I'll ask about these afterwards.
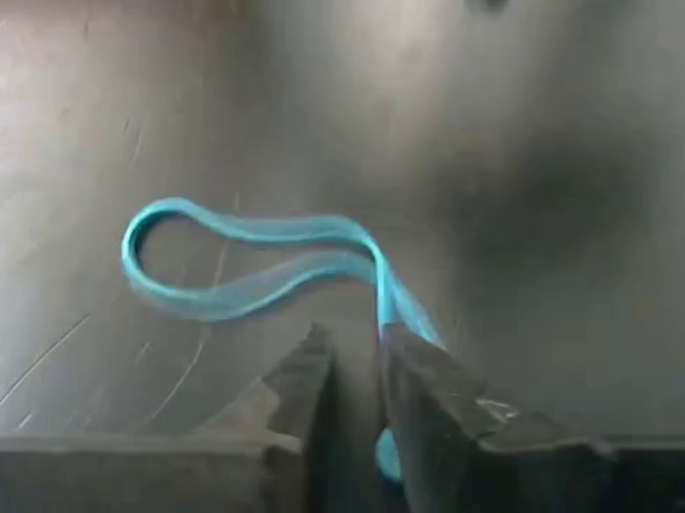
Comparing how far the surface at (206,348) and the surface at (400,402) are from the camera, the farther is the surface at (206,348).
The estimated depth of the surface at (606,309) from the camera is 120 millimeters.
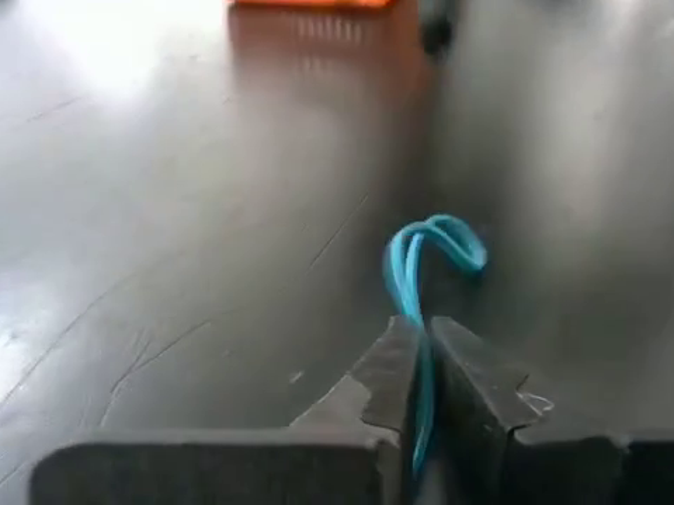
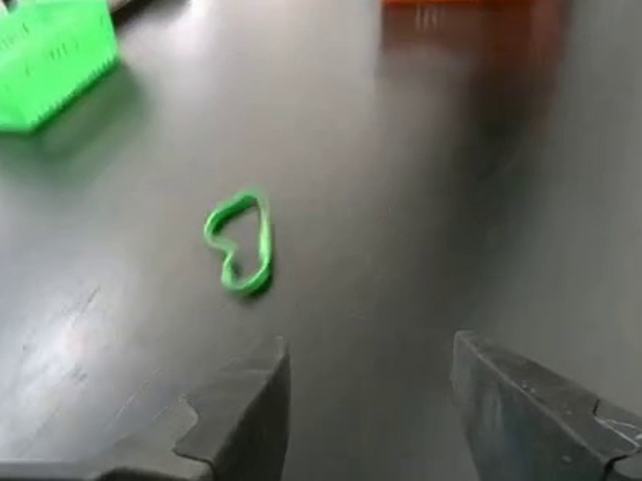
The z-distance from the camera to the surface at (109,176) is 363 millimeters.
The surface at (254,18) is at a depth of 501 millimeters.
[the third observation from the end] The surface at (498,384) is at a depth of 115 millimeters.
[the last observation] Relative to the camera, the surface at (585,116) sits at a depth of 285 millimeters.
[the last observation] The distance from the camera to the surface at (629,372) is 181 millimeters.
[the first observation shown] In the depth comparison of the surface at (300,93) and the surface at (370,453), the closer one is the surface at (370,453).
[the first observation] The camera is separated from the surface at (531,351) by 118 millimeters.
